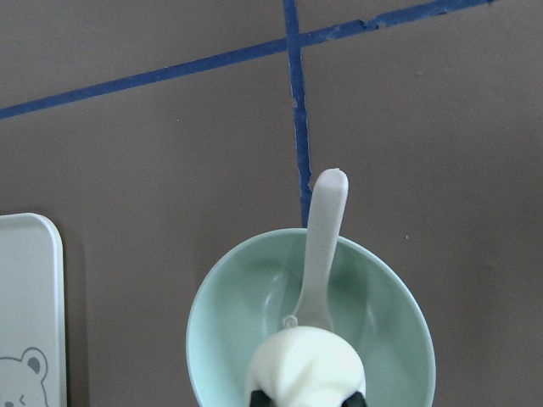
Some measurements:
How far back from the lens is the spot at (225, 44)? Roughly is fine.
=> 30 cm.
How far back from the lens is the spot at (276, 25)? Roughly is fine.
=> 29 cm.
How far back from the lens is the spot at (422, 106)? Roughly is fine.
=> 25 cm.
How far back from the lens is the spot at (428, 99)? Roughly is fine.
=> 25 cm.
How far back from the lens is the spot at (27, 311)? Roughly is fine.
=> 35 cm.
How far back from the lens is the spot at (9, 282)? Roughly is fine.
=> 36 cm.
